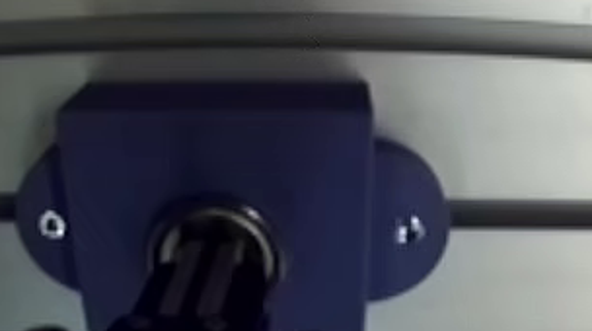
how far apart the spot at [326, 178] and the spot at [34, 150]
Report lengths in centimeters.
8.6 cm.
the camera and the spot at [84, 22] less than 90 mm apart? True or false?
False.
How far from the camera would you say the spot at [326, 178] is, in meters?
0.174 m.
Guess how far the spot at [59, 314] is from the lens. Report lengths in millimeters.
222 mm.
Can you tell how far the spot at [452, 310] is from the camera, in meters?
0.214 m.
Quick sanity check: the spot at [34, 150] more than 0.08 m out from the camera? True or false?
True.
